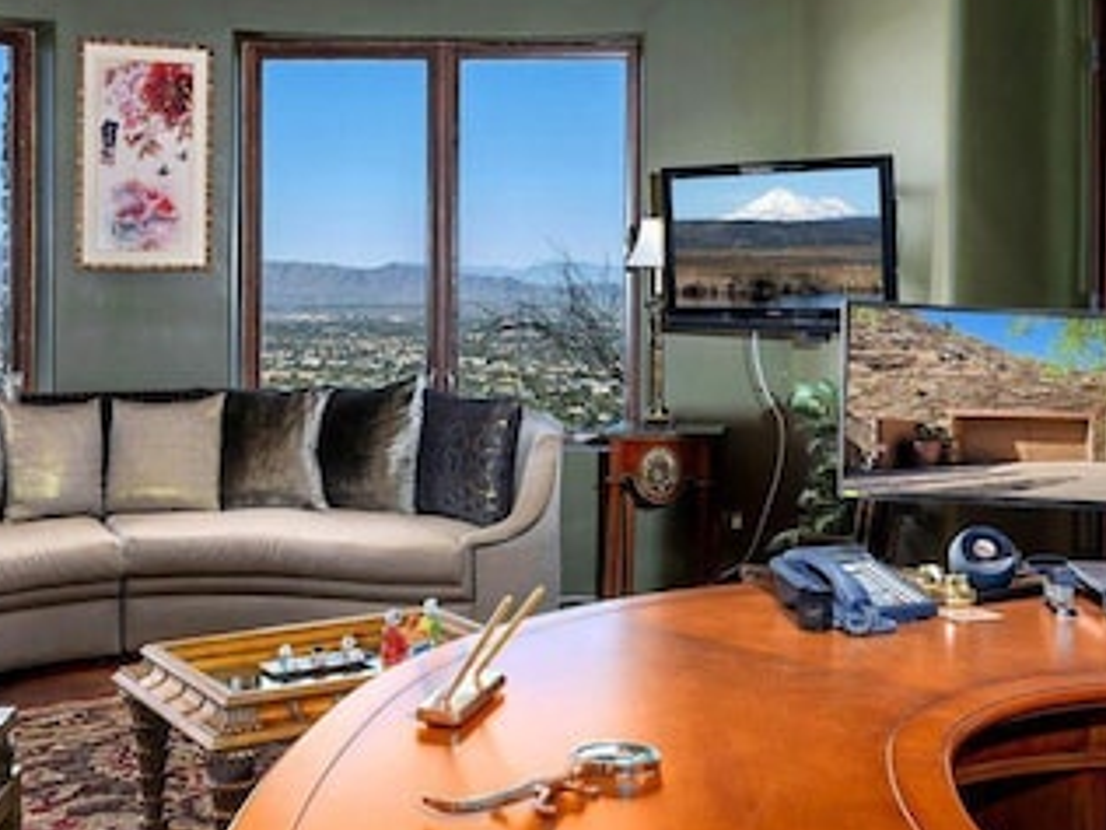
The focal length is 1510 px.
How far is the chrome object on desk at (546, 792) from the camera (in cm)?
166.8
